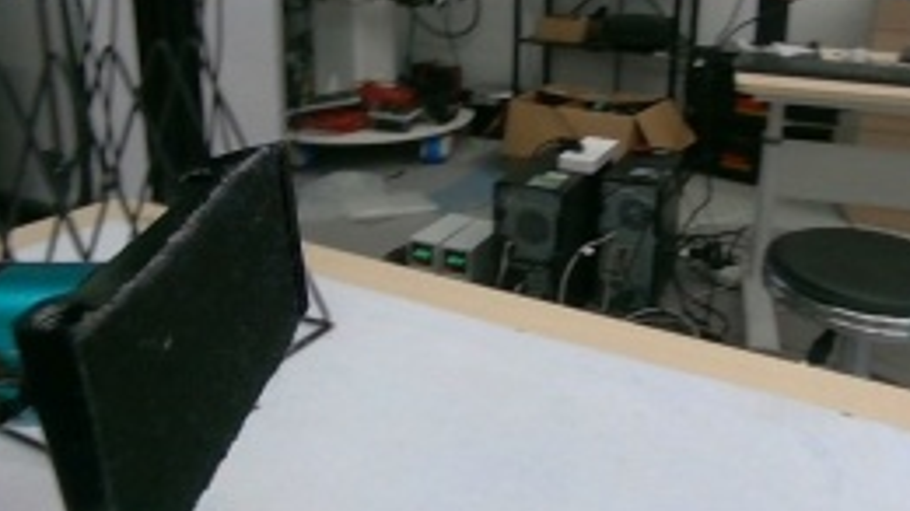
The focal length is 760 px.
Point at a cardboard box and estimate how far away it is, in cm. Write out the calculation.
Position in the image: (554, 113)
Opposite edges: (509, 120), (684, 120)
Span in pixels = 684 - 509 = 175 px
Real span ≈ 66.1 cm
Distance = focal length · real span / span in pixels = 760 · 66.1 / 175 = 287.1 cm
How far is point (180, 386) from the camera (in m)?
0.068
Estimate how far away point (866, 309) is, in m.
1.067
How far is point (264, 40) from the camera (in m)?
2.341
